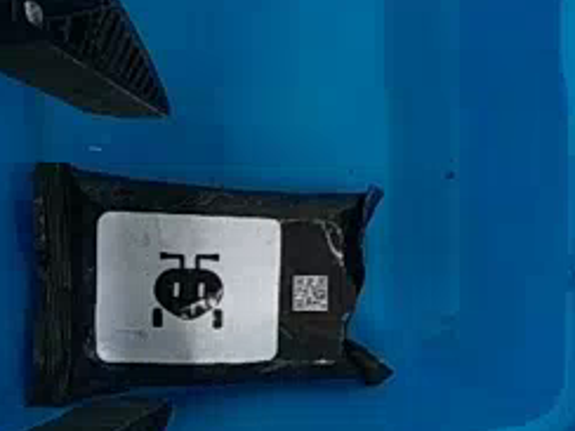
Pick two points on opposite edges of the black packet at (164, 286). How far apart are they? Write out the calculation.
Physical size ≈ 12.0 cm
Edge pixels: (39, 283), (359, 291)
Size in the image = √((359 − 39)² + (291 − 283)²) = 320 px
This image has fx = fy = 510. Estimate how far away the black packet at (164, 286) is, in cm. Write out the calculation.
Depth = focal length × physical size ÷ size in the image = 510 × 12.0 ÷ 320 = 19.1 cm
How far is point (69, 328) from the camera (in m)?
0.190
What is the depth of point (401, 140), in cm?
24.2
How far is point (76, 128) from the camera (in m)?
0.202
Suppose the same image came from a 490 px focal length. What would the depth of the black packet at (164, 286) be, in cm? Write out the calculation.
Depth = focal length × physical size ÷ size in the image = 490 × 12.0 ÷ 320 = 18.4 cm
